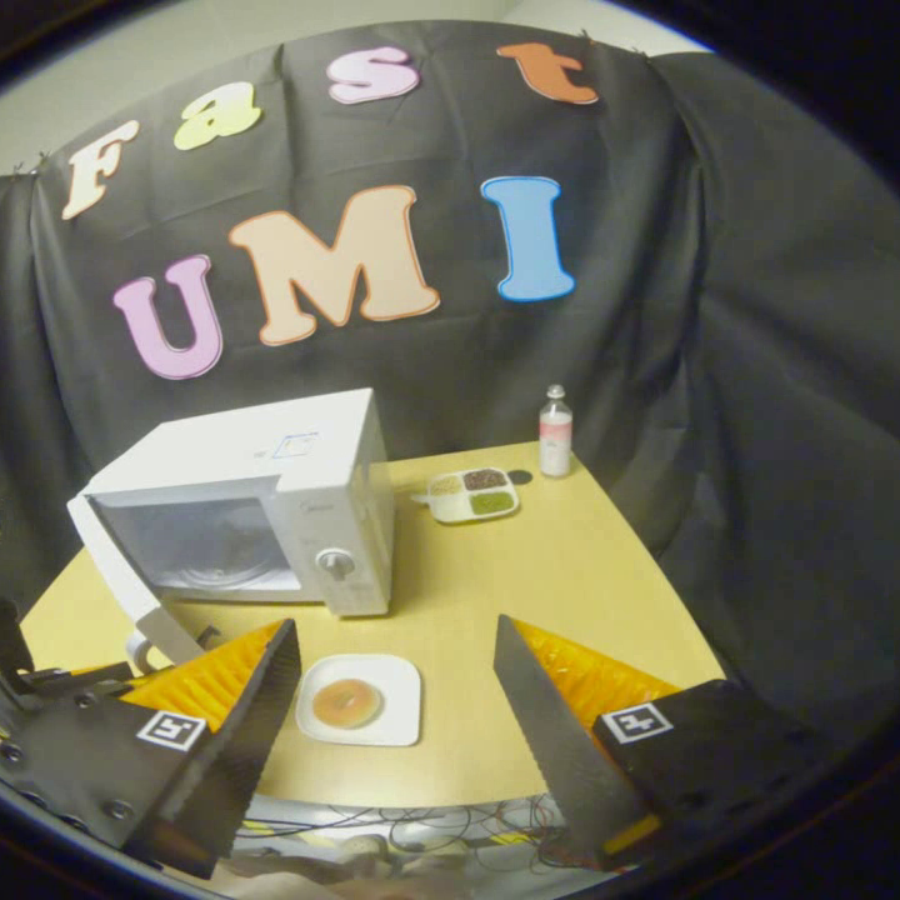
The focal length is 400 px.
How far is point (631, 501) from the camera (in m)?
0.894
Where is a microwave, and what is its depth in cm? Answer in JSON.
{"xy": [250, 513], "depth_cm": 68.7}
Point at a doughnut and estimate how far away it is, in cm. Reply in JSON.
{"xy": [358, 700], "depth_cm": 35.9}
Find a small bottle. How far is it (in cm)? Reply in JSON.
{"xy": [554, 433], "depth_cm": 67.2}
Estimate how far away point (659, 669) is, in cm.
31.9
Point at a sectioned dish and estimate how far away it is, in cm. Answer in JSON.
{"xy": [474, 494], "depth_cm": 70.8}
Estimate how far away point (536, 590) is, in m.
0.491
